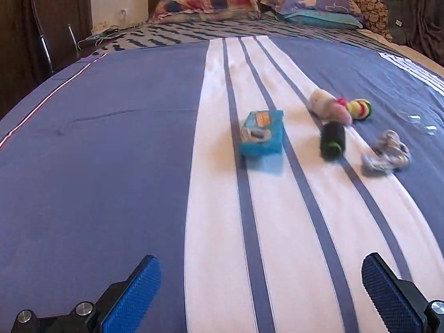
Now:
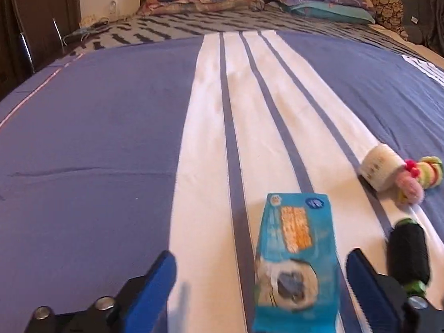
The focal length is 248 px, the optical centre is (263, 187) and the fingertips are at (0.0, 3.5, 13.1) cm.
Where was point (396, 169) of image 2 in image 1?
[328, 100]
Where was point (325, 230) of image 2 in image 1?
[278, 119]
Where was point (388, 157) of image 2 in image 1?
[323, 95]
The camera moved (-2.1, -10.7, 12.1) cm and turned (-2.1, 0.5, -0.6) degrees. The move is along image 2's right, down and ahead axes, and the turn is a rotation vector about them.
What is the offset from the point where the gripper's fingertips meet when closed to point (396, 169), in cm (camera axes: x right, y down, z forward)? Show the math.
Same point in image 1: (328, 100)
Lens distortion: too large to triangulate
Depth by eye ≈ 17.0 cm
Right of the camera ≈ 10.2 cm
Down from the camera ≈ -1.4 cm
Offset = (right, down, depth) − fingertips = (10.2, -1.4, 17.0) − (0.0, 3.5, 13.1) = (10.2, -4.9, 3.9) cm
Would the fingertips close on that exact spot? no
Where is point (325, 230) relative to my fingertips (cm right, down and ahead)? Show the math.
Same point in image 1: (278, 119)
Lens distortion: small
Corrected for the turn = (278, 119) rotated by (2.1, -0.5, 0.6) degrees = (277, 109)
Parallax in y = 109 − 230 = -121 px
Pixels from centre = 109 − 187 = -78 px
Depth = (focal length × move down − pixels from centre × move ahead) / parallax = (248 × (-10.7) − (-78) × 12.1) / (-121) = (-2653.6 − (-943.8)) / (-121) = -1709.8 / (-121) = 14.1 cm
Right of the camera = (x − centre x) × depth / focal length = (325 − 263) × 14.1 / 248 = 3.5 cm
Down from the camera = (y − centre y) × depth / focal length = (230 − 187) × 14.1 / 248 = 2.4 cm
Offset = (right, down, depth) − fingertips = (3.5, 2.4, 14.1) − (0.0, 3.5, 13.1) = (3.5, -1.1, 1.0) cm
Would the fingertips close on that exact spot? maybe
